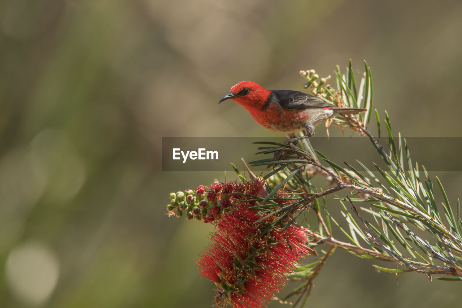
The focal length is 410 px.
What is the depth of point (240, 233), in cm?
28.1
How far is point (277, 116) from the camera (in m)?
0.356
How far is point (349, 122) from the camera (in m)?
0.368
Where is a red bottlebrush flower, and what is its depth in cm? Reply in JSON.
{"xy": [251, 257], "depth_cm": 28.2}
